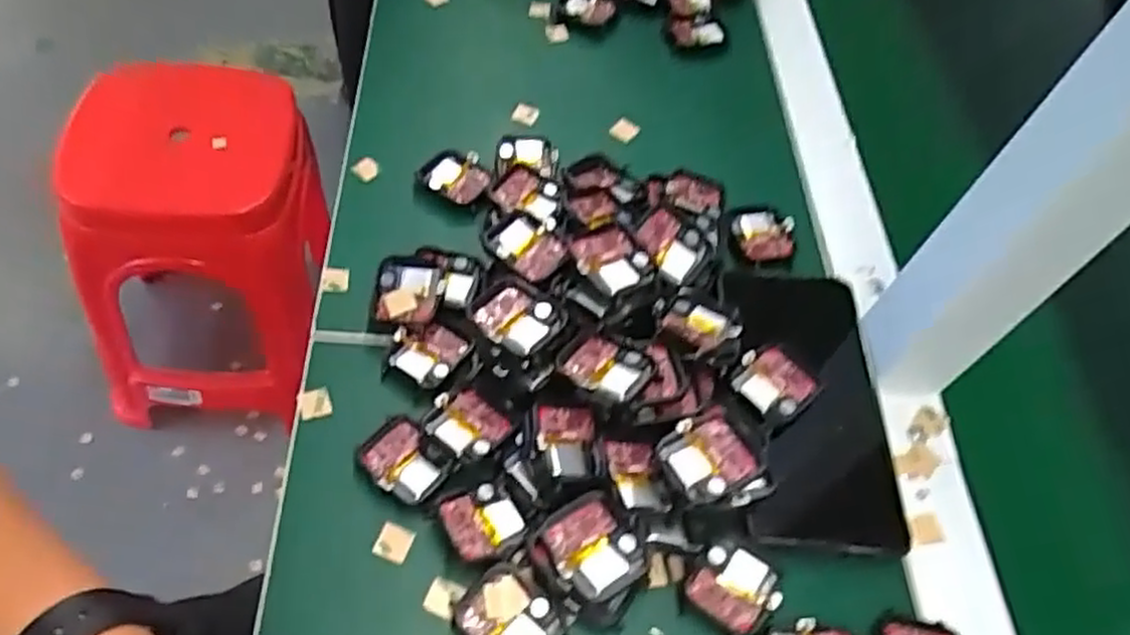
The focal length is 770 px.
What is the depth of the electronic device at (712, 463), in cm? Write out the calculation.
Edges: (686, 418), (737, 508)
Physical span ≈ 4.7 cm
Span in pixels = √((737 - 686)² + (508 - 418)²) = 103 px
Depth = focal length · physical span / span in pixels = 770 · 4.7 / 103 = 35.1 cm
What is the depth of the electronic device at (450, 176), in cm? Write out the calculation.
Edges: (416, 179), (492, 179)
Physical span ≈ 4.7 cm
Span in pixels = 492 - 416 = 76 px
Depth = focal length · physical span / span in pixels = 770 · 4.7 / 76 = 47.6 cm
